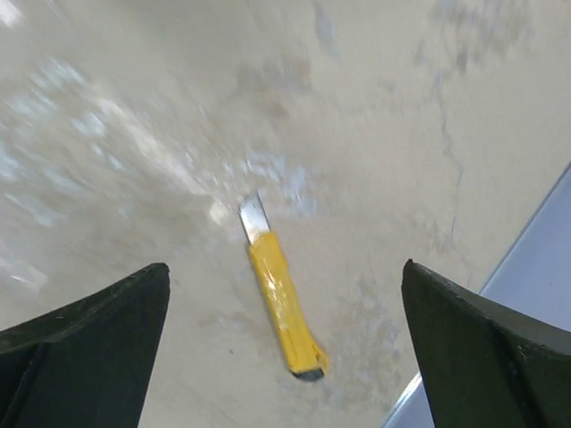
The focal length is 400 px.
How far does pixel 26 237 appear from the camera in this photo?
23.6cm

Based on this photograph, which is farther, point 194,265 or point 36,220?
point 194,265

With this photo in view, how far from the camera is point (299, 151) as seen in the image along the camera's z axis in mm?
301

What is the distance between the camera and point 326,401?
33.7 centimetres

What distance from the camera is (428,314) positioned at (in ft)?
0.393

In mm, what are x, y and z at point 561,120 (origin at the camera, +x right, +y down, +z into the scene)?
(295, -100, 422)

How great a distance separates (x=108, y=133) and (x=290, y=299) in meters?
0.171

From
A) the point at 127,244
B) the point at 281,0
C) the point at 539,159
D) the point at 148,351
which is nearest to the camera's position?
the point at 148,351

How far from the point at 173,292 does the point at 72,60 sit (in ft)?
0.517

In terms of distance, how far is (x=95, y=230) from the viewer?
0.251 meters

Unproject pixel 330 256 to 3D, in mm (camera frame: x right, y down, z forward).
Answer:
(36, 34, 322)

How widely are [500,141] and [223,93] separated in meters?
0.277

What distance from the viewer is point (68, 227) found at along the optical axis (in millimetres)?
244

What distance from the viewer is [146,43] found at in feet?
0.824

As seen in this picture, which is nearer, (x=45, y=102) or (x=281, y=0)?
(x=45, y=102)

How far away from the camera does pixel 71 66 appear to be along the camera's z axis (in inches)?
9.30

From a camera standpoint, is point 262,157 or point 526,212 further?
point 526,212

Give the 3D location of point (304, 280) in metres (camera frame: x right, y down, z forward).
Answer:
(0.015, 0.053, 0.315)

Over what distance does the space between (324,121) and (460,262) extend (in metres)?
0.199

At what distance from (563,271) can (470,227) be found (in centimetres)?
13.2

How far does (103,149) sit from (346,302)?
218 millimetres

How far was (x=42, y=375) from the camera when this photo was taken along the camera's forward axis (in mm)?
71

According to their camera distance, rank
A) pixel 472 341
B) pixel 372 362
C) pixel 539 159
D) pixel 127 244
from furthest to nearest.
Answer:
pixel 539 159
pixel 372 362
pixel 127 244
pixel 472 341
